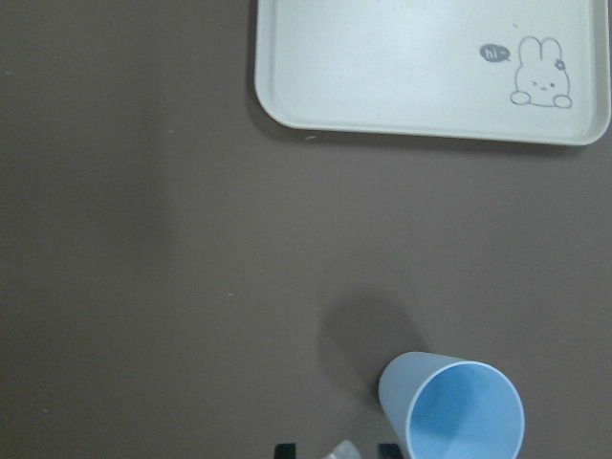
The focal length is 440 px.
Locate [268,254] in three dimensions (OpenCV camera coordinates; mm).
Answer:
(-29, 17, 335)

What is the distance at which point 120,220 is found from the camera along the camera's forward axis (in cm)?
31.8

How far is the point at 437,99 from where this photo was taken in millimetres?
366

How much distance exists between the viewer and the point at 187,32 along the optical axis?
13.20 inches

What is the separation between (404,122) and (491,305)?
16.5 centimetres

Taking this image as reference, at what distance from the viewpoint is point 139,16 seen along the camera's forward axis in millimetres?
330

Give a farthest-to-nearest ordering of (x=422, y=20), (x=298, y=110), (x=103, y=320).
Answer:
(x=422, y=20) > (x=298, y=110) > (x=103, y=320)

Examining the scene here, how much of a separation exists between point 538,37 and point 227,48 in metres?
0.270

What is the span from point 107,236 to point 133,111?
9.3cm

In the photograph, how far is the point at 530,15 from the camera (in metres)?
0.388

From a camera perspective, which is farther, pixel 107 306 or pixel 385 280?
pixel 385 280

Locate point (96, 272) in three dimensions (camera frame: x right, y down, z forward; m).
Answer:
(-0.148, 0.028, 0.313)

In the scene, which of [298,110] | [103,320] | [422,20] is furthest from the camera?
[422,20]

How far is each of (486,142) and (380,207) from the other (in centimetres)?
10.9

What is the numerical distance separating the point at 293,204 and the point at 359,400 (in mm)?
158

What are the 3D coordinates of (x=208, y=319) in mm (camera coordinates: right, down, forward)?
(-71, 64, 324)

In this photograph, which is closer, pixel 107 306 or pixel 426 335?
pixel 107 306

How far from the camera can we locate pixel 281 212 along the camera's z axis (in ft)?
1.111

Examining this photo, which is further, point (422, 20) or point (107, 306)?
point (422, 20)

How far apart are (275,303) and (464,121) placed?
214 mm

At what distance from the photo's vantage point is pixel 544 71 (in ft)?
1.266

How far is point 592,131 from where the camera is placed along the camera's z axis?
0.386 meters

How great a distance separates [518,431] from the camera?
0.273 meters
